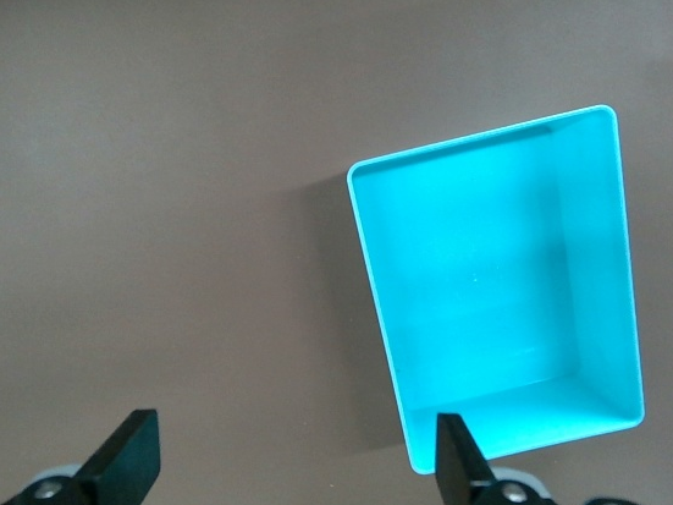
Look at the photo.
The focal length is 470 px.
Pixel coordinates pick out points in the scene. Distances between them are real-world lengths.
distance from the spot at (x=663, y=158) to the spot at (x=572, y=45) is roughly 163 mm
Looking through the camera, the spot at (x=483, y=47) is about 489 mm away.
The distance from the camera to the spot at (x=663, y=158) comes out to 519 mm.
Between the spot at (x=508, y=418) and the spot at (x=483, y=47), the distance is 399 mm.
The spot at (x=649, y=95) appears at a camera distance of 505 mm.
The Euclidean distance from the spot at (x=88, y=153) to the spot at (x=596, y=349) measures 588 mm.
